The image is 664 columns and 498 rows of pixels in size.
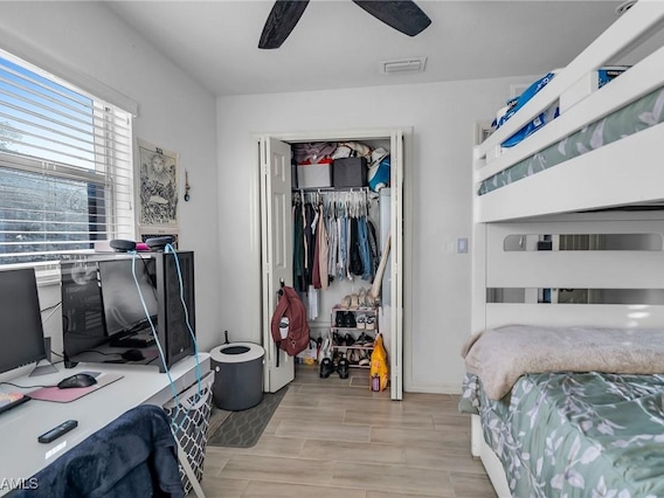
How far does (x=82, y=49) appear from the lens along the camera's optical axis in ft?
5.37

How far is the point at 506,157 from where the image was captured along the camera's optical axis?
4.93 feet

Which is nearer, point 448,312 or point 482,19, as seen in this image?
point 482,19

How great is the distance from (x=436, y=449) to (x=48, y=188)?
2.40 m

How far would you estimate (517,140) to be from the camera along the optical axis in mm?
1524

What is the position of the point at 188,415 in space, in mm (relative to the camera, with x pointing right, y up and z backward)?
(-623, -725, -1493)

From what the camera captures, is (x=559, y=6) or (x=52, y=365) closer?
(x=52, y=365)

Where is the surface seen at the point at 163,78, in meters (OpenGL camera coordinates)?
(-1.10, 1.11, -2.23)

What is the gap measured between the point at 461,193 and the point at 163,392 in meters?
2.38

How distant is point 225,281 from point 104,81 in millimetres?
1687

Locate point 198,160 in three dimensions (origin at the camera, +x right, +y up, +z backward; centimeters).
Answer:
(-104, 68, -266)

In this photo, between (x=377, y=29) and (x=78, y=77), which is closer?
(x=78, y=77)

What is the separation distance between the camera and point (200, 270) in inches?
106

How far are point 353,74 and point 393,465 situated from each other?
8.44ft

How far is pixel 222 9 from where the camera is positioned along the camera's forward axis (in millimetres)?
1787

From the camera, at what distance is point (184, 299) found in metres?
1.66

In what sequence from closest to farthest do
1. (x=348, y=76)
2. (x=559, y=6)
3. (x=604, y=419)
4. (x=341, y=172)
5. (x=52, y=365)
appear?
(x=604, y=419)
(x=52, y=365)
(x=559, y=6)
(x=348, y=76)
(x=341, y=172)

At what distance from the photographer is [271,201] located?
2.73 m

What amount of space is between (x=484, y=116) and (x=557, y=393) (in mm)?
2161

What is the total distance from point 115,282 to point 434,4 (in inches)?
81.1

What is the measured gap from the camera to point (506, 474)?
4.52ft

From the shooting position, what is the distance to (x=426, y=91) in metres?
2.71

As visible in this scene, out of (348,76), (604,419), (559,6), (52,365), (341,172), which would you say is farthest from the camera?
(341,172)
